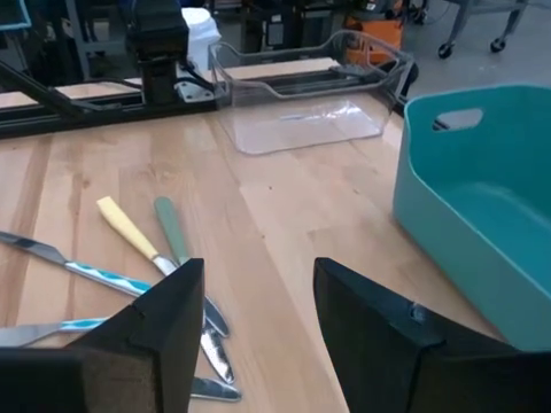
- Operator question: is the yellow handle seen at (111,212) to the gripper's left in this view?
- Yes.
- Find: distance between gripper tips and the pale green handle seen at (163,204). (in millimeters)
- Around 313 mm.
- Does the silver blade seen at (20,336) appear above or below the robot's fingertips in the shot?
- Below.
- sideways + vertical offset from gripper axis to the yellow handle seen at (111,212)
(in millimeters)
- Left by 129 mm; down by 88 mm.
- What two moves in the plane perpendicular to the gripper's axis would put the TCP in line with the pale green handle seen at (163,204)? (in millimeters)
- Left by 76 mm; down by 86 mm.
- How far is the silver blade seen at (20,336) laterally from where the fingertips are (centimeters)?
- Left by 17 cm.
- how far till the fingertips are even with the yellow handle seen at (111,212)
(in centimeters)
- Around 27 cm.
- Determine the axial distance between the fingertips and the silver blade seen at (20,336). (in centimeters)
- Around 14 cm.
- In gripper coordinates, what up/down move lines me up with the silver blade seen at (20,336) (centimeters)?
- Down by 14 cm.
